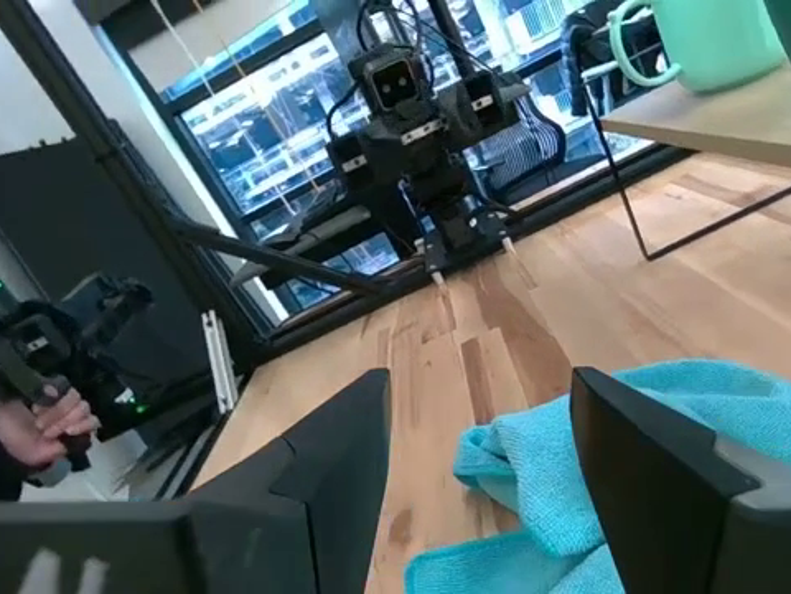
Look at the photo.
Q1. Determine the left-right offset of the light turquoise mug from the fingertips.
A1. 6.6 inches to the right

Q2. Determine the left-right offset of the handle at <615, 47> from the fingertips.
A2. 4.4 inches to the right

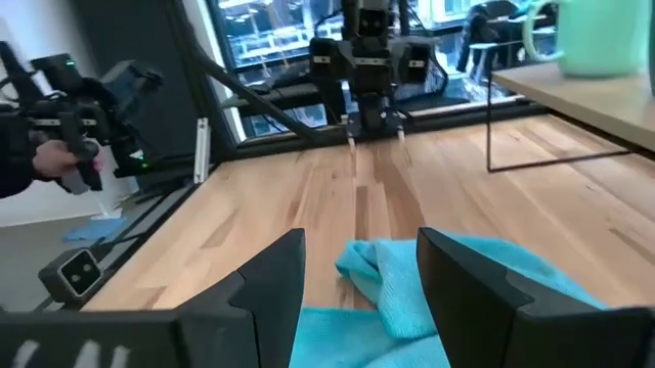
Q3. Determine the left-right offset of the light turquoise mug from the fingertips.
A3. 9.2 inches to the right

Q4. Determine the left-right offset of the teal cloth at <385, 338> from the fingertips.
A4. 1.1 inches to the right

